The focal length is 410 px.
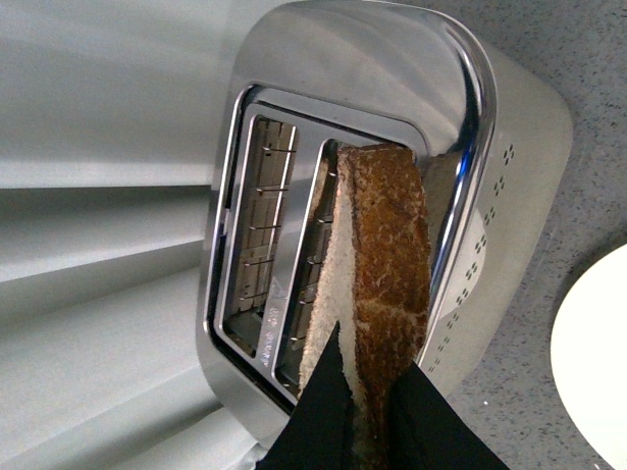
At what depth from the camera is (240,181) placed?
0.230 m

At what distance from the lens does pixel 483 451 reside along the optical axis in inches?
2.39

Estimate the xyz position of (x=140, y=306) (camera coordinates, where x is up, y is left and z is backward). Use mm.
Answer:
(-56, 135, -314)

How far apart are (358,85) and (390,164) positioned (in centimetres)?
10.2

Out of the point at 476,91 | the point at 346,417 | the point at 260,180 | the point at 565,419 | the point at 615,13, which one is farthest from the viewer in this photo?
the point at 565,419

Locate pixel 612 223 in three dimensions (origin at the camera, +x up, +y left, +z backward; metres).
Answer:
(0.007, -0.198, -0.266)

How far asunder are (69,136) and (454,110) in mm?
226

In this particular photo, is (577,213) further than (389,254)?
Yes

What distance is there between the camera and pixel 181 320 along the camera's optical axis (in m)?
0.337

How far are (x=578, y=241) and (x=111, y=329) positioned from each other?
0.339 meters

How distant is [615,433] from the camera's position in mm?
274

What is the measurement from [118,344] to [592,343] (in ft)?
1.116

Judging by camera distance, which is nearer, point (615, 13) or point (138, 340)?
point (615, 13)

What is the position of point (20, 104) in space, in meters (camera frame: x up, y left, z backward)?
(0.075, 0.168, -0.233)

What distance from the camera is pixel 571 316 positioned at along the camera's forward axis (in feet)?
0.904

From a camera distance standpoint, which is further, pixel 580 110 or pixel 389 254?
pixel 580 110

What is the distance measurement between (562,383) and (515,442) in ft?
0.257

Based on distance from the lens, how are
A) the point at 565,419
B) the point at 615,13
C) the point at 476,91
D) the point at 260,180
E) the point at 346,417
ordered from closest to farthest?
the point at 346,417, the point at 476,91, the point at 260,180, the point at 615,13, the point at 565,419

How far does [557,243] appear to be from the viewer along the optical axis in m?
0.289

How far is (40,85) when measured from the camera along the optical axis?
0.784 feet

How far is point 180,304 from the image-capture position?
33.5 centimetres

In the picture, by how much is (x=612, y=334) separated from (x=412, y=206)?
27.5cm

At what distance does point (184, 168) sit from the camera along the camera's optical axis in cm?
30.3
